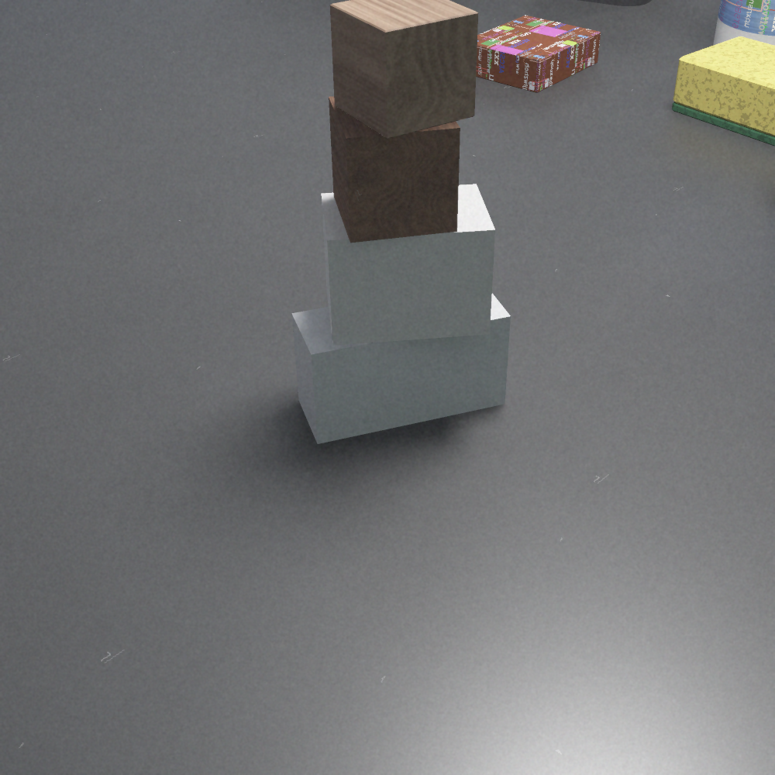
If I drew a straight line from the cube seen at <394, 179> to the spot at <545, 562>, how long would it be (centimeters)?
15.8 cm
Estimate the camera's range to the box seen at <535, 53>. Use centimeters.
79.7 cm
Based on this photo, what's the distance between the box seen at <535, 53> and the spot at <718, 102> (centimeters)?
14.9 cm
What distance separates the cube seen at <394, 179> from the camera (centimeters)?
39.0 cm
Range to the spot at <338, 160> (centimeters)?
40.6 cm
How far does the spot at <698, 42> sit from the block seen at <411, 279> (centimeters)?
59.9 cm
